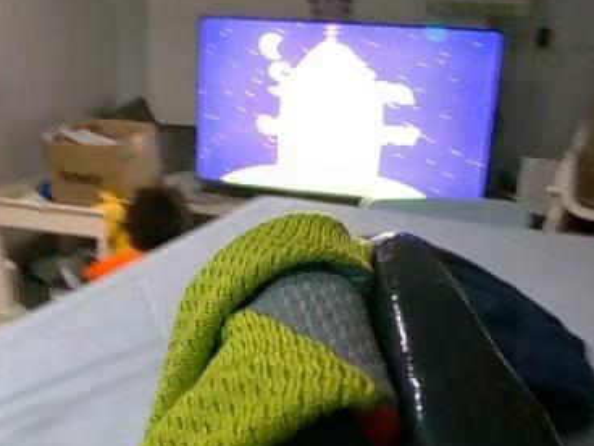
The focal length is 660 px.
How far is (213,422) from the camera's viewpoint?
58 millimetres

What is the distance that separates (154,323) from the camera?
49.0 centimetres

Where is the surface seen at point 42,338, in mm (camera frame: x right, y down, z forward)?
(-179, 81, 458)

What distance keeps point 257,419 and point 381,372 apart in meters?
0.014

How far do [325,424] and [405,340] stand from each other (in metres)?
0.013

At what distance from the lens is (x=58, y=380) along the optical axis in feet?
1.328

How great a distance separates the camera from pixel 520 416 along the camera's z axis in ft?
0.205

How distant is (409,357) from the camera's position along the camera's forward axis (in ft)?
0.215

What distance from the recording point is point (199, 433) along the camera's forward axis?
5.8 centimetres

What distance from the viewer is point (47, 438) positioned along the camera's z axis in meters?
0.346

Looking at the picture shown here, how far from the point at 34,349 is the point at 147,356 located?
0.252ft

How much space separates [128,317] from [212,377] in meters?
0.459

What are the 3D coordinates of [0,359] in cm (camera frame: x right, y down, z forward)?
(-19.4, 8.9, 42.6)

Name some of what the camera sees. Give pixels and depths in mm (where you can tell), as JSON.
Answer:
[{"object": "lit screen", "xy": [347, 110]}, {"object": "knitted cloth", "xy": [249, 387], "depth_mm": 59}]

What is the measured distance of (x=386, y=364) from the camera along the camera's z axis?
0.067 meters
